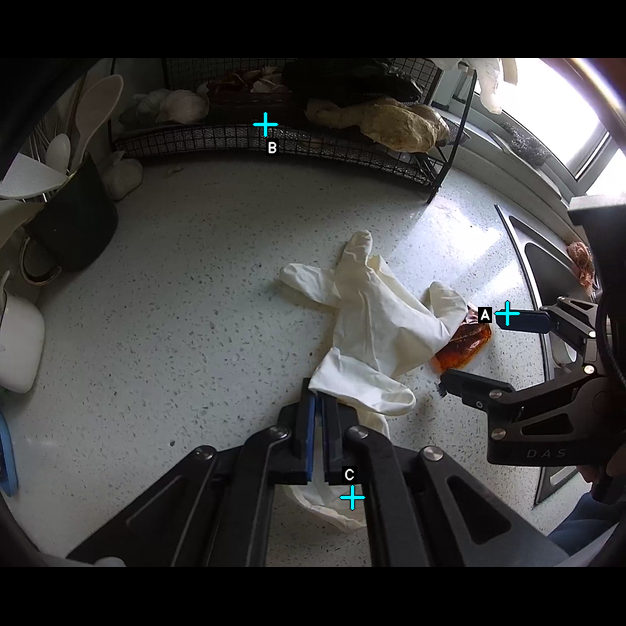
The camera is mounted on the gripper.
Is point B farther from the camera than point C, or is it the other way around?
Point B.
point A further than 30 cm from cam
No.
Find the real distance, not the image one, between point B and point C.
About 29.5 cm.
